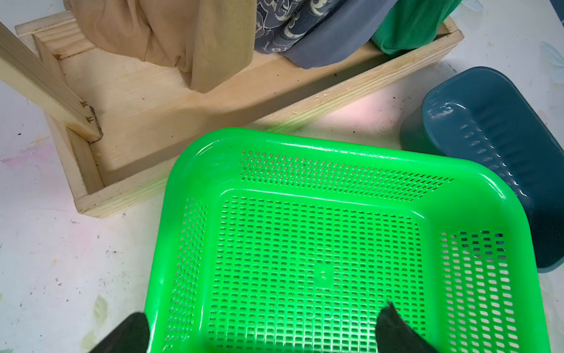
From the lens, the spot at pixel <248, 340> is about 0.280 metres away.
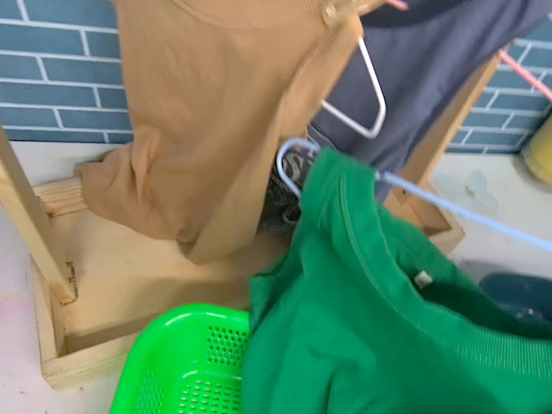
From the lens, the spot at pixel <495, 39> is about 0.296 metres away.
